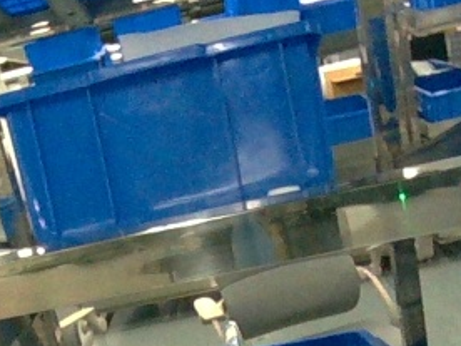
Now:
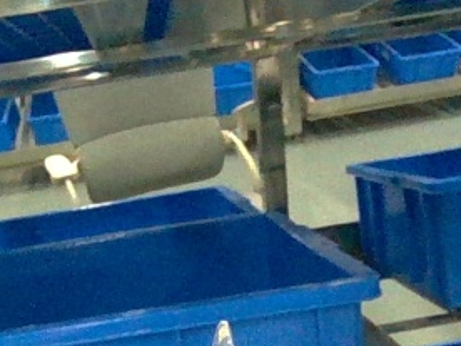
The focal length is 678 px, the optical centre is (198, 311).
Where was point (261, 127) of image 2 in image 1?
[399, 278]
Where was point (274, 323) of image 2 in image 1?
out of view
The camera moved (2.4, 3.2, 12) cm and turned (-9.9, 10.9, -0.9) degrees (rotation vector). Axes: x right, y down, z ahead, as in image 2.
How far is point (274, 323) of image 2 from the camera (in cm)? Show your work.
In image 1: out of view, so can't triangulate
Depth: about 47.6 cm
